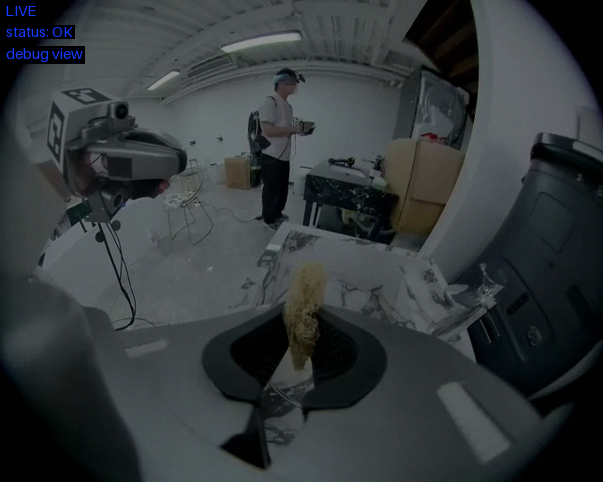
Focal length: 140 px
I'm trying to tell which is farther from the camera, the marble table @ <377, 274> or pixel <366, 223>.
pixel <366, 223>
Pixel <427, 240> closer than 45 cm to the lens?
nope
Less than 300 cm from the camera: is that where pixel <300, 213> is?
yep
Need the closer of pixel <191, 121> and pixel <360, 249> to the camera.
pixel <360, 249>
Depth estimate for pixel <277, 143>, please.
117.3 cm
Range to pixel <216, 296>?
106.1 cm
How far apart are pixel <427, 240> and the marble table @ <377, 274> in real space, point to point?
51.6 cm
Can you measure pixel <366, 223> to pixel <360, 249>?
108.9 cm
